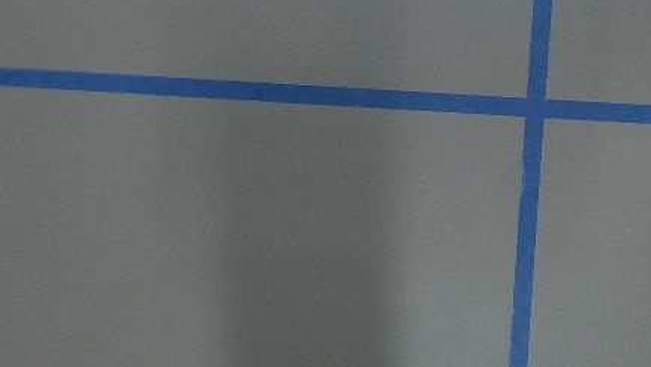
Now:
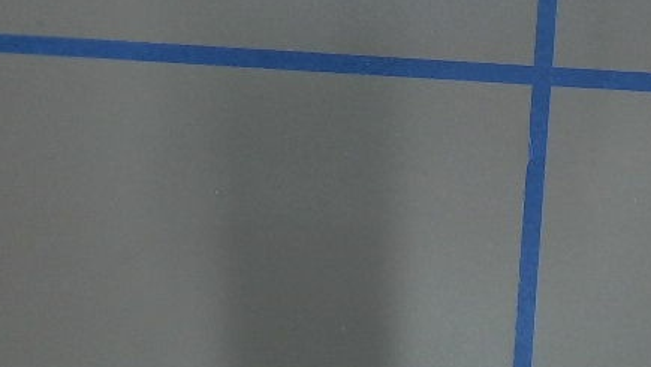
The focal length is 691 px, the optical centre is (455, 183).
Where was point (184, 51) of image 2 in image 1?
[180, 84]
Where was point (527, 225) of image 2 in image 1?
[521, 256]
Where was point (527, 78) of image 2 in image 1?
[520, 111]
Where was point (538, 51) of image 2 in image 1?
[531, 84]
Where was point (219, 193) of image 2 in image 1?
[215, 225]
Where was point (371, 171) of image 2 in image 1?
[366, 203]
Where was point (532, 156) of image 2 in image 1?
[525, 187]
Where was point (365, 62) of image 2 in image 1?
[360, 94]
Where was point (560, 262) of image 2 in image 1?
[554, 293]
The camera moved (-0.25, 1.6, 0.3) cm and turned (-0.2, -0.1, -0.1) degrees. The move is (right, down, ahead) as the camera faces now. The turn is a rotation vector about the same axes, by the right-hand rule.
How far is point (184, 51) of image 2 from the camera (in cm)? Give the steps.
Same point in image 1: (180, 84)
Lens distortion: small
With the camera's turn undone = (180, 84) rotated by (0.2, 0.1, 0.1) degrees = (181, 81)
Shift in y = 81 - 51 = 30 px
Pixels from centre = 81 - 183 = -102 px
Depth = (focal length * move down - pixels from centre * move ahead) / shift = (691 * 1.6 - (-102) * 0.3) / 30 = (1105.6 - (-30.6)) / 30 = 1136.2 / 30 = 37.9 cm
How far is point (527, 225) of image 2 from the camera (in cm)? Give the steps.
Same point in image 1: (521, 256)
Lens distortion: small
With the camera's turn undone = (521, 256) rotated by (0.2, 0.1, 0.1) degrees = (522, 254)
Shift in y = 254 - 225 = 29 px
Pixels from centre = 254 - 183 = 71 px
Depth = (focal length * move down - pixels from centre * move ahead) / shift = (691 * 1.6 - 71 * 0.3) / 29 = (1105.6 - 21.3) / 29 = 1084.3 / 29 = 37.4 cm
